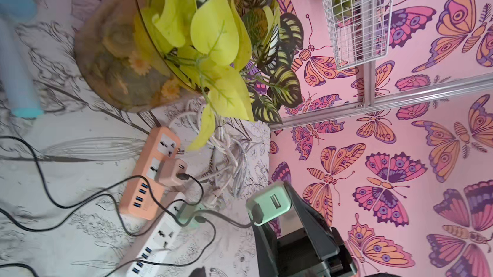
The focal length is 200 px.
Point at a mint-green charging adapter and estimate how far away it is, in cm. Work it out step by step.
Pixel: (271, 199)
Endpoints: (249, 213), (287, 193)
Size in the image = sqrt((287 - 249)**2 + (213 - 193)**2) = 43 px
Actual size ~ 4.1 cm
Depth = focal length * actual size / size in the image = 200 * 4.1 / 43 = 19.1 cm
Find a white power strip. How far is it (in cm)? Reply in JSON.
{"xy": [151, 246], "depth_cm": 33.6}
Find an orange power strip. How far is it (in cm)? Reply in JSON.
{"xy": [137, 204], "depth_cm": 32.3}
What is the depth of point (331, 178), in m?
0.767
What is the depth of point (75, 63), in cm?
29.1
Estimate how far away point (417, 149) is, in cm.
65.6
